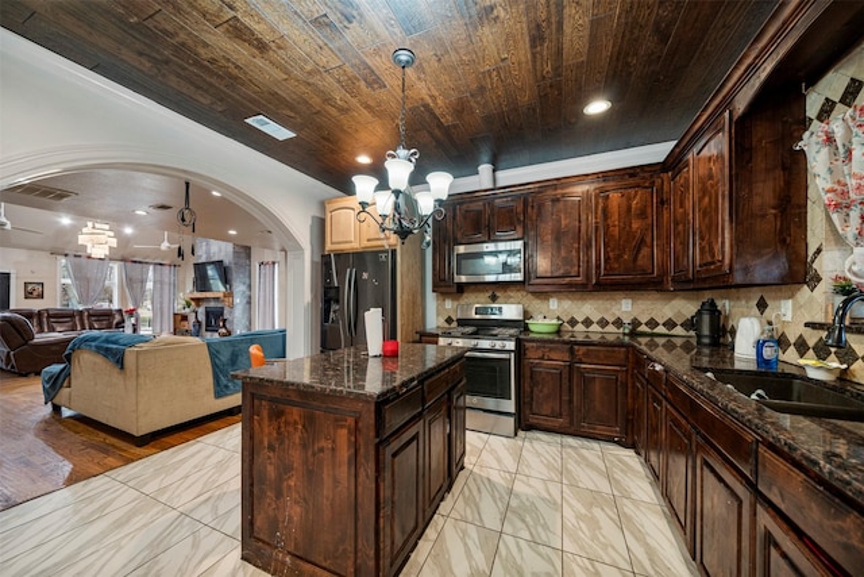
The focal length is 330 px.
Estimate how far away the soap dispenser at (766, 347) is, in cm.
174.7
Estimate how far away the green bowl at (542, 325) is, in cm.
338.7
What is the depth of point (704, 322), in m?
2.55
